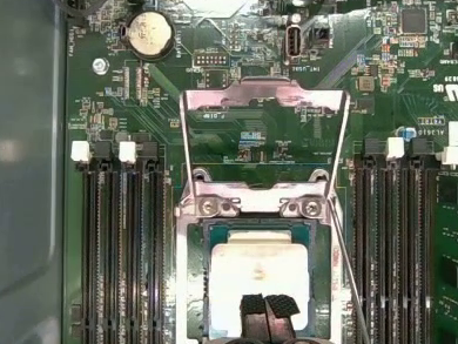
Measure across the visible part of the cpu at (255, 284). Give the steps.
Physical size ≈ 4.5 cm
Endpoints: (207, 284), (309, 284)
Apparent size = 309 − 207 = 102 px
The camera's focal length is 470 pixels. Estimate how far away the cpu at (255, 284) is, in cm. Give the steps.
Distance from the camera = focal length × physical size / apparent size = 470 × 4.5 / 102 = 20.7 cm
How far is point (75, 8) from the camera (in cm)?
20.4
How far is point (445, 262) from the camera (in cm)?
19.8
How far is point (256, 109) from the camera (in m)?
0.216
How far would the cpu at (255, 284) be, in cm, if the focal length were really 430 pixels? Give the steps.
Distance from the camera = focal length × physical size / apparent size = 430 × 4.5 / 102 = 19.0 cm
